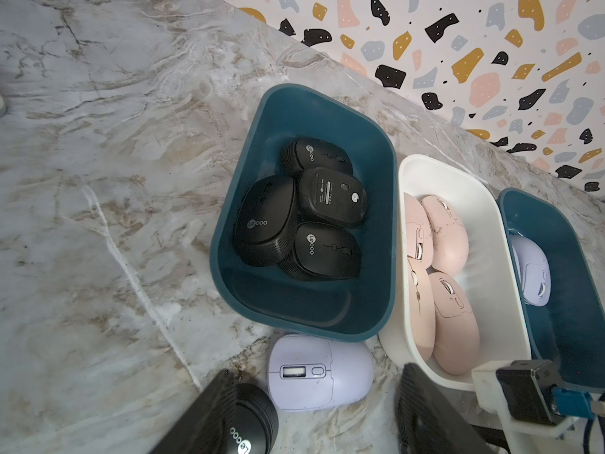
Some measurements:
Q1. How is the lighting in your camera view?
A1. Somewhat dim, but clear enough to see

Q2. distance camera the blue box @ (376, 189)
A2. The distance from the camera to the blue box @ (376, 189) is 0.312 meters.

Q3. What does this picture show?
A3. Your gripper is above a marbled surface where computer mice are sorted by colour into blue and white bins, with a lavender mouse and a black one lying outside them.

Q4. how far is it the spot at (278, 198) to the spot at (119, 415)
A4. The 3D distance between the spot at (278, 198) and the spot at (119, 415) comes to 0.202 meters.

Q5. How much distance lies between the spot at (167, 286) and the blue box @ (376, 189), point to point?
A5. The estimated distance from the blue box @ (376, 189) to the spot at (167, 286) is 0.245 meters.

